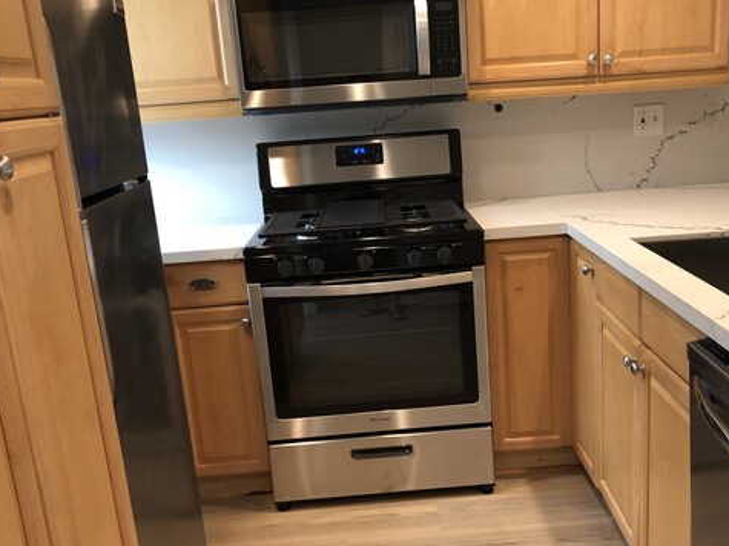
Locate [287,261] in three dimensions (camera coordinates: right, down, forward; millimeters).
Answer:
(-236, -35, 2387)

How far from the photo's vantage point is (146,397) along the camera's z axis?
69.5 inches

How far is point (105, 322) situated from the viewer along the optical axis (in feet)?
5.06

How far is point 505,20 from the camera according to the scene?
8.22 ft

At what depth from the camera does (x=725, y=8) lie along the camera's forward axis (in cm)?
247

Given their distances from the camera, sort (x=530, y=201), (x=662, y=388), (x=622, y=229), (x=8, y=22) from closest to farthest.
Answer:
(x=8, y=22), (x=662, y=388), (x=622, y=229), (x=530, y=201)

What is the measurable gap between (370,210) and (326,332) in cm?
49

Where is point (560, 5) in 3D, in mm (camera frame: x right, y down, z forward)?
(642, -874, 2495)

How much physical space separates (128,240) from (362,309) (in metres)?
0.88

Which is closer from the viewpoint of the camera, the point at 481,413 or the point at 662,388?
the point at 662,388

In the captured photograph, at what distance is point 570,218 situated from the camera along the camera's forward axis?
2.42 metres

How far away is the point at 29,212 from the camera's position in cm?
114

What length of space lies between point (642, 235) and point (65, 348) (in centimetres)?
149

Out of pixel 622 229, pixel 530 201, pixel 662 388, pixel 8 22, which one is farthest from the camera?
pixel 530 201

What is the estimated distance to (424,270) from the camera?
241 centimetres

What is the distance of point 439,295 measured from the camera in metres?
2.43

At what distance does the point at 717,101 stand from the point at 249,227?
1.83 m

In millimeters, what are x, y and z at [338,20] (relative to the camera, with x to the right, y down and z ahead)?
(-80, -793, 2442)

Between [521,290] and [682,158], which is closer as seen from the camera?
[521,290]

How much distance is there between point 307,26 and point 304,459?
4.59ft

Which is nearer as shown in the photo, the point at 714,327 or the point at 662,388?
the point at 714,327

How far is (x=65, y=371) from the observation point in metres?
1.23

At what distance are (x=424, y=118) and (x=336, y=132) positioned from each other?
0.33 meters
